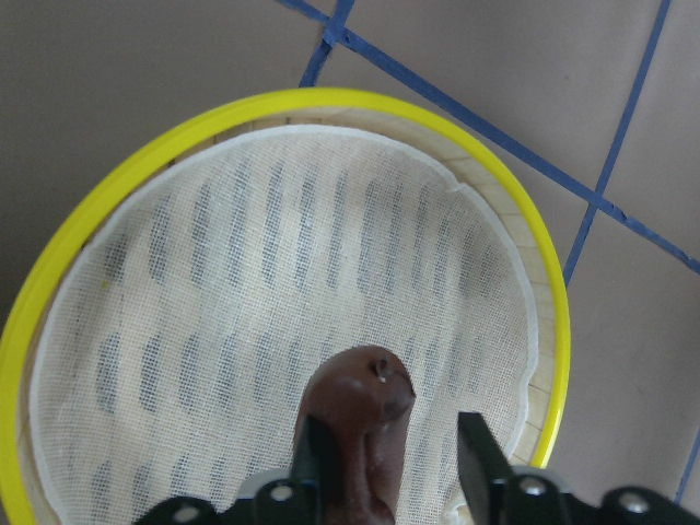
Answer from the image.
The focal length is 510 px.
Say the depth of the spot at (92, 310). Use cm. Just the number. 17.5
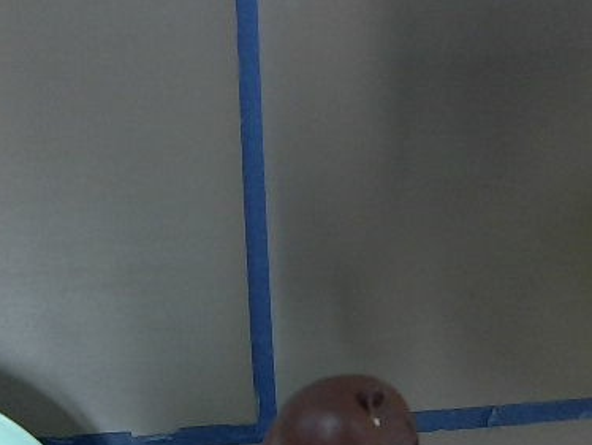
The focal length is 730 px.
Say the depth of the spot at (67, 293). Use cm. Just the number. 32.6
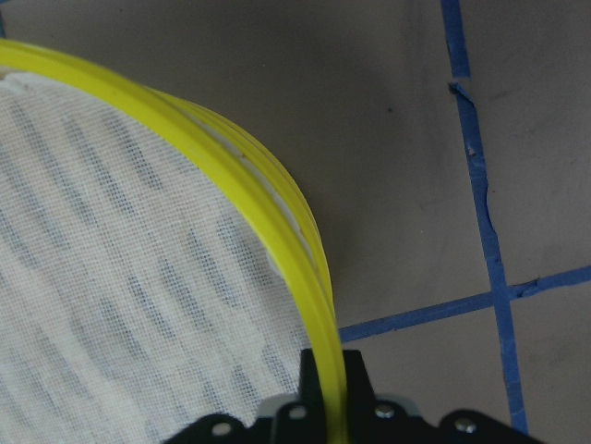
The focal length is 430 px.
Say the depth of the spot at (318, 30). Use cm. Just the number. 23.3
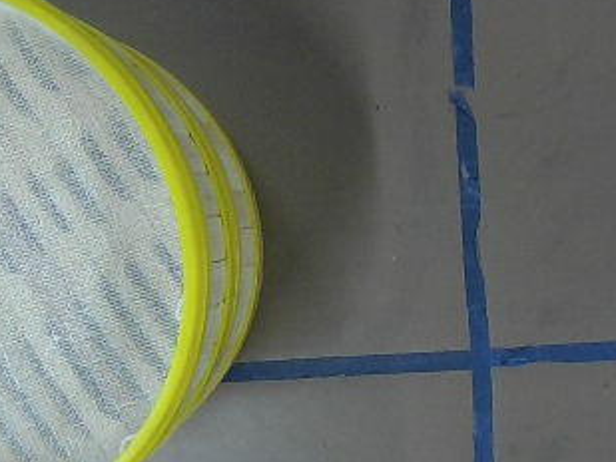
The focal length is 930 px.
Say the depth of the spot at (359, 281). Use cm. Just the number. 46.0
